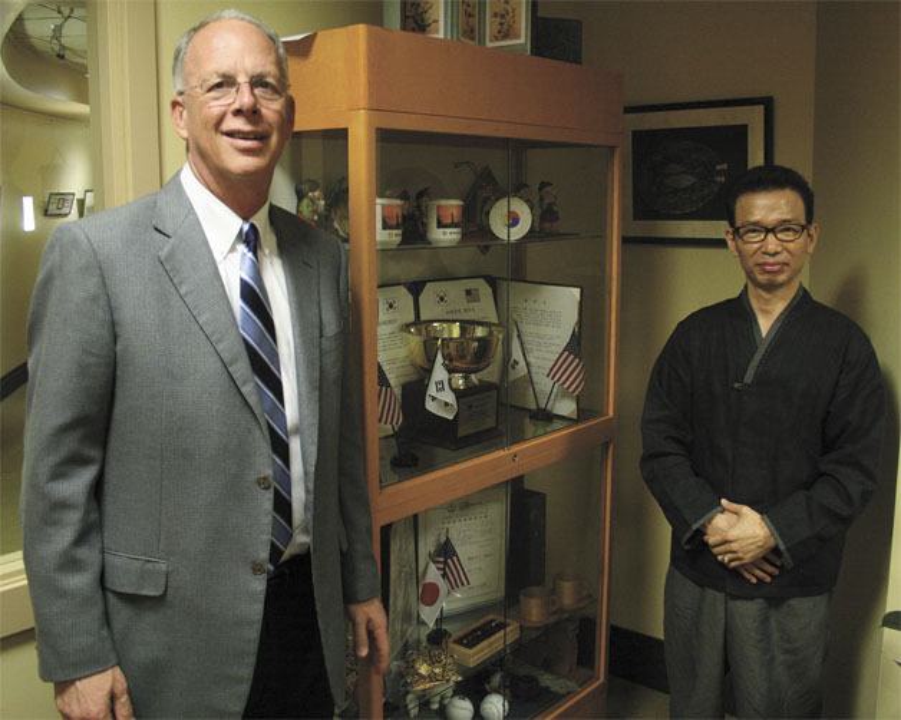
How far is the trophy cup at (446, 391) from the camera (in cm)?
220.3
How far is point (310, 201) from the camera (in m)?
1.96
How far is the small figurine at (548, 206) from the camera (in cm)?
240.2
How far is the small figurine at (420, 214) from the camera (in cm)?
207.8
